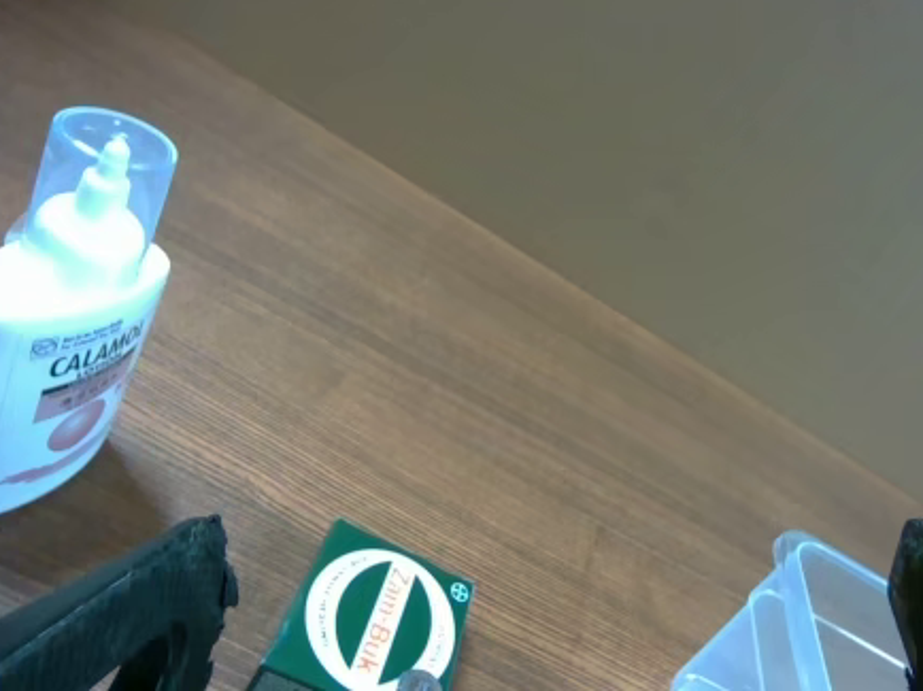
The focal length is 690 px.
If this photo were flipped vertically, which side would the container at <811, 636> be on, left or right?
A. right B. left
-> A
If you guide a person sharing the camera's view toward the white calamine bottle at <56, 305> by clock directions, with 12 straight ahead, is it closer to 3 o'clock or 9 o'clock?
A. 9 o'clock B. 3 o'clock
-> A
Cutting the print down the middle and keeping only the left piece, would you still have most of the white calamine bottle at <56, 305>?
A. no B. yes
-> B
